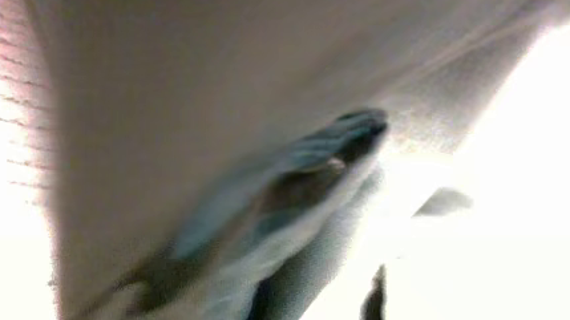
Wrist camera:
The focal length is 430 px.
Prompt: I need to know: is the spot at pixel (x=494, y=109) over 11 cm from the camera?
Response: Yep.

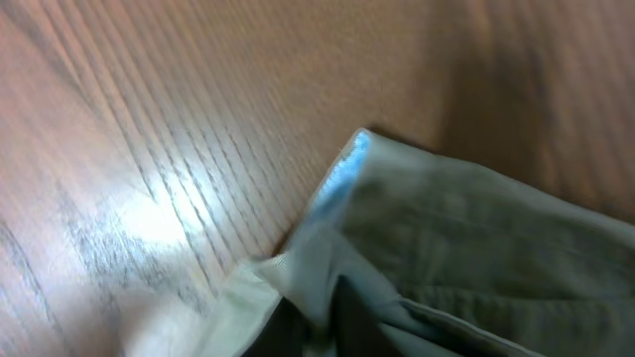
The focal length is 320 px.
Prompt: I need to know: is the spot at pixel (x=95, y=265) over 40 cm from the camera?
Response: Nope.

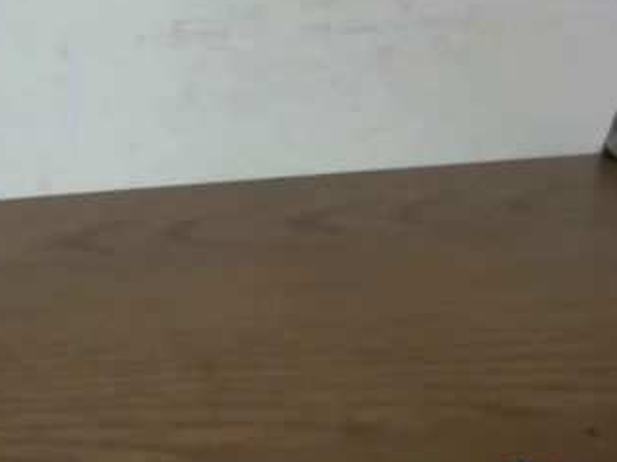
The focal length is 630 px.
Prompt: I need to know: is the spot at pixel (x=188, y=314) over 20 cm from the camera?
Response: Yep.

